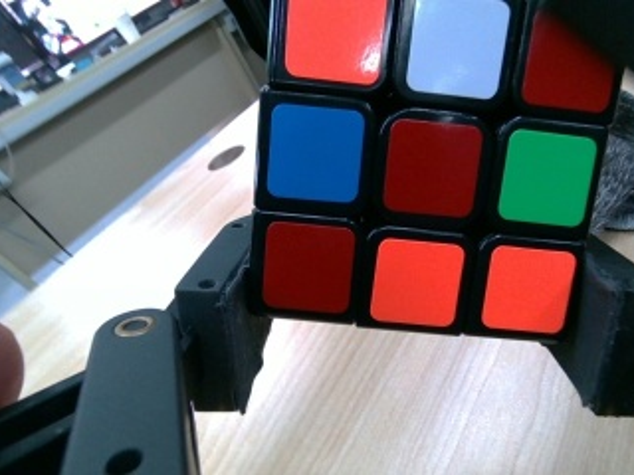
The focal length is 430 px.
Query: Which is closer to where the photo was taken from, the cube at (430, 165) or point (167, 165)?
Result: the cube at (430, 165)
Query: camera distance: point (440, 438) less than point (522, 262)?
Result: no
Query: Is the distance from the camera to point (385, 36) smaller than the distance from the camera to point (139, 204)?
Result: yes
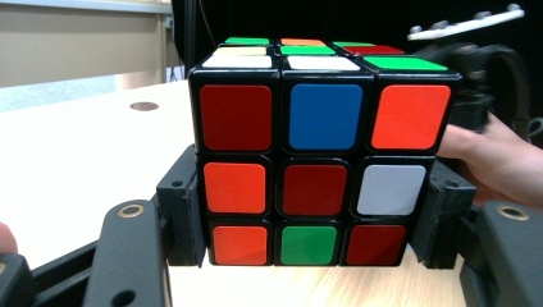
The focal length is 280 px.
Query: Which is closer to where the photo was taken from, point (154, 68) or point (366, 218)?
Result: point (366, 218)
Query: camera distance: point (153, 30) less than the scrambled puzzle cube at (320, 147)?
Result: no
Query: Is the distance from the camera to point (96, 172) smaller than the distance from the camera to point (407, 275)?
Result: no
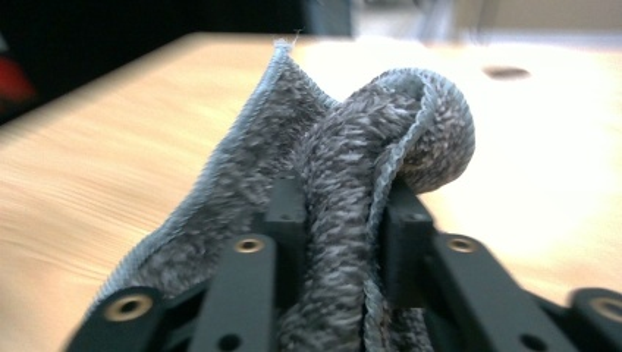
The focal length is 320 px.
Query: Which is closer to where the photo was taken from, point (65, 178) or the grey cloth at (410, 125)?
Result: the grey cloth at (410, 125)
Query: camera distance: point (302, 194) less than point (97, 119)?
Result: yes
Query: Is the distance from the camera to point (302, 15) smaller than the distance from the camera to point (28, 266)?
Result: no
